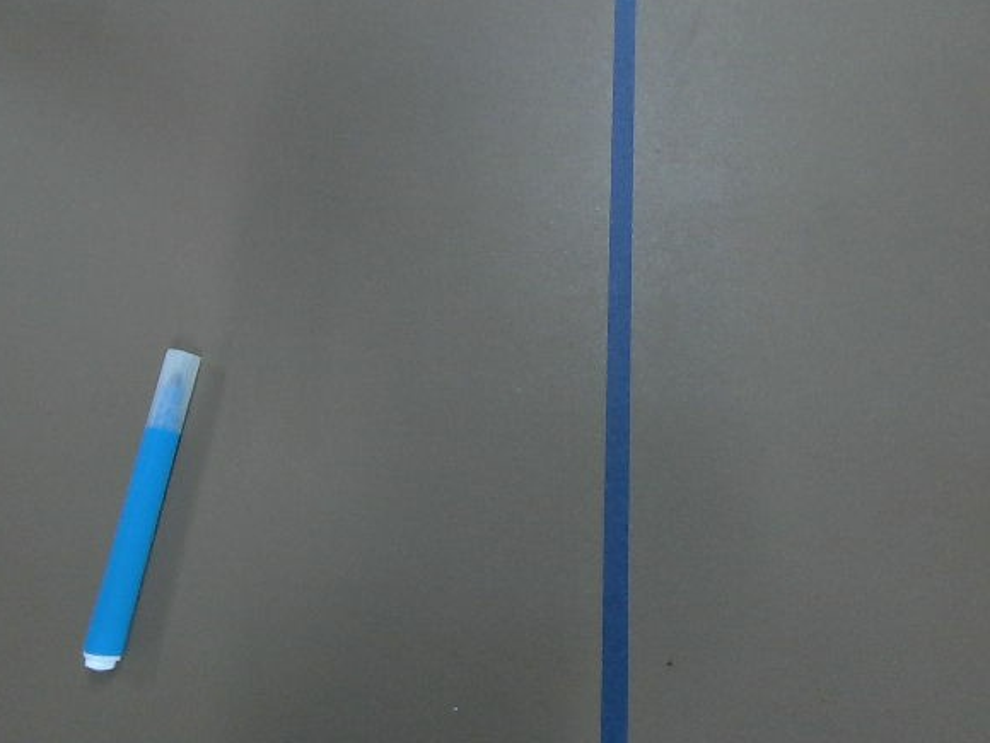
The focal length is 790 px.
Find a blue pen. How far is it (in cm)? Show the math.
Position in the image: (108, 636)
Opposite edges: (98, 671), (183, 352)
Apparent size = √((183 − 98)² + (671 − 352)²) = 330 px
Real size ≈ 13.3 cm
Depth = focal length × real size / apparent size = 790 × 13.3 / 330 = 31.8 cm
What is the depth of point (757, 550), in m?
0.314
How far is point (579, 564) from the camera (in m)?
0.319
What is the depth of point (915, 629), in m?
0.301
